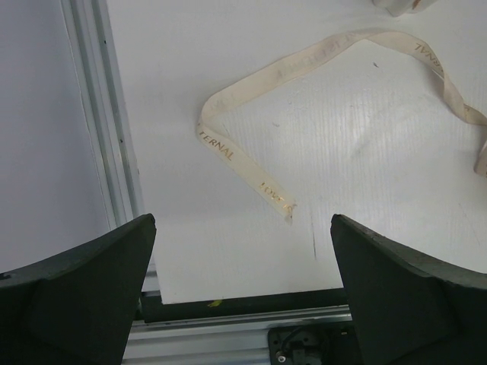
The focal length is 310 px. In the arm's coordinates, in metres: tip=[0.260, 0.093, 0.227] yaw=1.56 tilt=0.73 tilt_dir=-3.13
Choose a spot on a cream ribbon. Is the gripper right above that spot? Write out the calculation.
Cream ribbon: pixel (301, 62)
Spot straight below the gripper: (252, 172)
Error right in the picture: about 0.055 m
Error up in the picture: about 0.124 m
Picture right, in the arm's axes = (cos(yaw), sin(yaw)) = (cos(1.56), sin(1.56)) = (0.011, 1.000)
Picture up, in the arm's axes = (-sin(yaw), cos(yaw)) = (-1.000, 0.011)
Move = error right * picture right + error up * picture up = 0.055 * (0.011, 1.000) + 0.124 * (-1.000, 0.011) = (-0.123, 0.056) m
New position = tip + move = (0.260, 0.093) + (-0.123, 0.056) = (0.137, 0.149) m
Distance to move = sqrt((-0.123)^2 + 0.056^2) = 0.135 m
Lined up (within 0.02 m)? 0.135 >= 0.02, so no
